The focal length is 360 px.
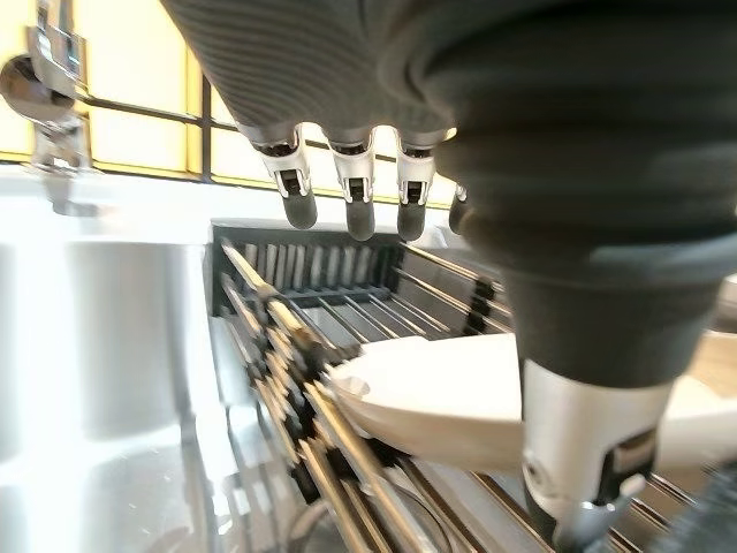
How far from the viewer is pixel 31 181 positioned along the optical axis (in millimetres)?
311

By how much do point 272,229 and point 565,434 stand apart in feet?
1.20

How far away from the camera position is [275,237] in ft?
1.30

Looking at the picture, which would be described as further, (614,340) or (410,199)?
(410,199)

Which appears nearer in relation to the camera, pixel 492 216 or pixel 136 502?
pixel 492 216

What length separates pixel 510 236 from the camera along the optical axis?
58 millimetres

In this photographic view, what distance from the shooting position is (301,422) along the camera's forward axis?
0.610 ft

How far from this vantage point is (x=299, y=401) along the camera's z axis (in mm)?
184

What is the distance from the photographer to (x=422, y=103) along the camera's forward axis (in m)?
0.06

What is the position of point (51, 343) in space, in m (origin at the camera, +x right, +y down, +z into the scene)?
(-0.318, 0.046, 0.353)

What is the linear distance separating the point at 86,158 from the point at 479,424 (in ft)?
1.44

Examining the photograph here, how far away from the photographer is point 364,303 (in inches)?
18.82

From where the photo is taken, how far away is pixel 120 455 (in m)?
0.40

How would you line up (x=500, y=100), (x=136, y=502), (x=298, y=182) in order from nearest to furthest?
1. (x=500, y=100)
2. (x=298, y=182)
3. (x=136, y=502)

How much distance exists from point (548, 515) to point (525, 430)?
2.0 centimetres

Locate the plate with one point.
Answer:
(449, 398)

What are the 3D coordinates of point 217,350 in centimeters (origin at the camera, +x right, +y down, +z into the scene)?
(-19.1, 6.4, 43.2)

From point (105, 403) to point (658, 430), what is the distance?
48.6cm
